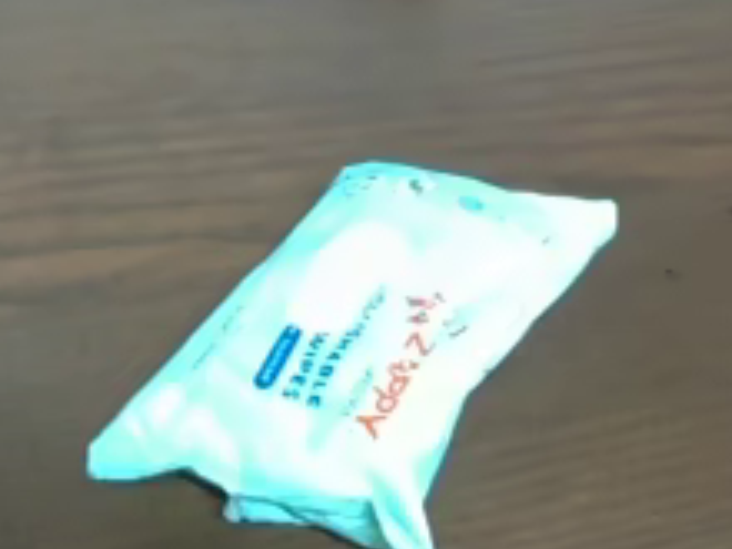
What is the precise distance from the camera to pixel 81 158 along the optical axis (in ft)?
1.11

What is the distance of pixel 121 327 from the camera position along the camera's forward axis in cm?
28.9

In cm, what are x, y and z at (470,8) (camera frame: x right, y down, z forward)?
(3.9, -10.1, 41.5)

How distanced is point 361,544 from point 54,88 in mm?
202

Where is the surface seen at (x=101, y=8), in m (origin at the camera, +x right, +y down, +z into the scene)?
(-0.101, -0.101, 0.401)

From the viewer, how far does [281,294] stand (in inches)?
10.43

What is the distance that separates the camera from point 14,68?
0.37 meters

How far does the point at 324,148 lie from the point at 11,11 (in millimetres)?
142

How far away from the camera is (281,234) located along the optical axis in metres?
0.32

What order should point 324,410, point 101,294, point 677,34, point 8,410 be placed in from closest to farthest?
point 324,410
point 8,410
point 101,294
point 677,34

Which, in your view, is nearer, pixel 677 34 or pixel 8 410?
pixel 8 410

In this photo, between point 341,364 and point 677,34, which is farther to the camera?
point 677,34

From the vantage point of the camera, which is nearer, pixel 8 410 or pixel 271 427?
pixel 271 427

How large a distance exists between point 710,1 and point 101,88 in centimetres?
23.5

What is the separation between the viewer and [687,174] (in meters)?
0.35

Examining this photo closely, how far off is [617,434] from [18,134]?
208mm

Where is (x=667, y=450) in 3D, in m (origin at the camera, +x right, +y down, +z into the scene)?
(0.073, 0.043, 0.272)

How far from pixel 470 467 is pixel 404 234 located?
0.06 m

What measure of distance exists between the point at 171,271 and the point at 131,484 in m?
0.07

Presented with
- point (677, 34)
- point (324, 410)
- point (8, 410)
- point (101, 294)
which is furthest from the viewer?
point (677, 34)

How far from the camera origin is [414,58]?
38.9 centimetres

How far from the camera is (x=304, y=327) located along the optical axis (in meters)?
0.26

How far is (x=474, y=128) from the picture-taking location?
0.36 metres
